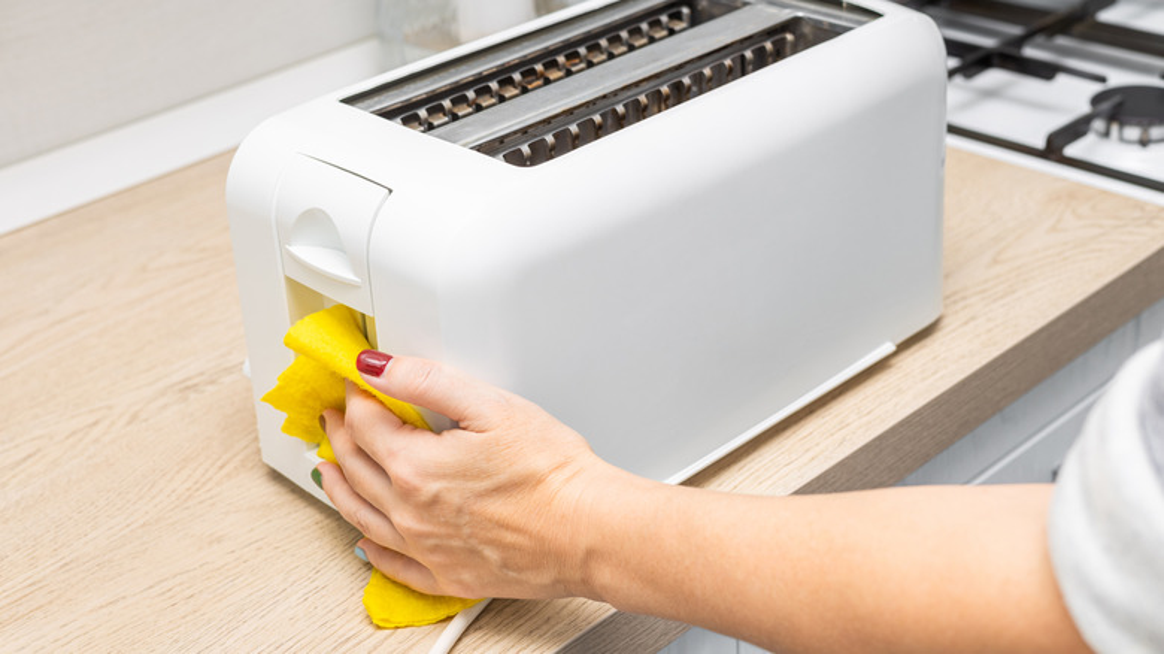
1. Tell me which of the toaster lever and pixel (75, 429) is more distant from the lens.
pixel (75, 429)
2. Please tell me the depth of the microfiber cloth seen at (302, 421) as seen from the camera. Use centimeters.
86.6 centimeters
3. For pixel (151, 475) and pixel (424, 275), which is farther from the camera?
pixel (151, 475)
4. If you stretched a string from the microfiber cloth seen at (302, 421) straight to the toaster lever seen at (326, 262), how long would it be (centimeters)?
8.7 centimeters
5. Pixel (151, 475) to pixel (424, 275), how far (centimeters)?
23.8 centimeters
